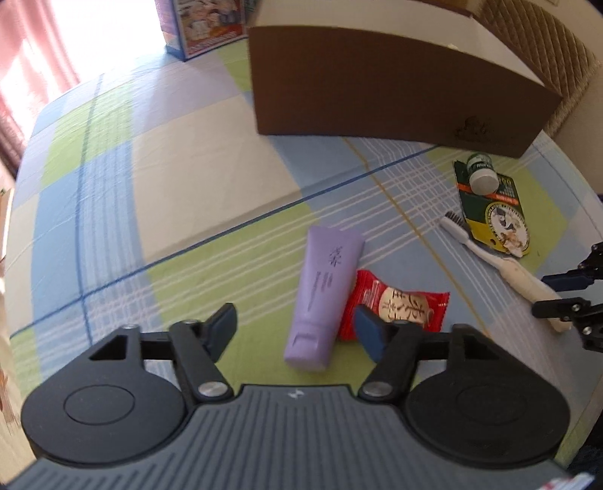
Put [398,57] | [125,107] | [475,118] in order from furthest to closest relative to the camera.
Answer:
1. [125,107]
2. [475,118]
3. [398,57]

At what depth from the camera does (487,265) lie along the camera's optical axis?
209 millimetres

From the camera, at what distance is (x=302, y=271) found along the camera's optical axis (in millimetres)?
190

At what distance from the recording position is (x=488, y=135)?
251 millimetres

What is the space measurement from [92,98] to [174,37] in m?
0.170

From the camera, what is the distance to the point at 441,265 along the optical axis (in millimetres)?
211

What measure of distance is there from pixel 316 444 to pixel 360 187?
0.750 ft

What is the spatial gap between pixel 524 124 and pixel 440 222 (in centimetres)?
18.0

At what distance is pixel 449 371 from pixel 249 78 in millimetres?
381

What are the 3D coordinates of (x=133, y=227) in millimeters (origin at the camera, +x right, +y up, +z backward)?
(-147, 11, -224)

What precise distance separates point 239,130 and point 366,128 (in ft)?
0.432

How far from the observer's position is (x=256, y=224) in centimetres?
22.8

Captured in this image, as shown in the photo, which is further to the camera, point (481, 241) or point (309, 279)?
point (481, 241)

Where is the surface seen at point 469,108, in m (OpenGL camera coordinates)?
(0.177, 0.134, -0.223)

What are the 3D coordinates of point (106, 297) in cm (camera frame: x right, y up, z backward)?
(-15.9, -4.8, -19.4)

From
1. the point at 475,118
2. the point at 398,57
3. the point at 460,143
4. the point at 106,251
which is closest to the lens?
the point at 398,57

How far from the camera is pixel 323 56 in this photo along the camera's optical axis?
0.190 metres

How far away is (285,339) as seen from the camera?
18.6cm

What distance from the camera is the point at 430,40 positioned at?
35.0cm

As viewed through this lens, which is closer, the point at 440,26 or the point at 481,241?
the point at 481,241

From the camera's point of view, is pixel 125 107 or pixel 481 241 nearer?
pixel 481 241

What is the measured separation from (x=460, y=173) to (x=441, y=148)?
3.9cm

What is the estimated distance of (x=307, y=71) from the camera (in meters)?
0.204
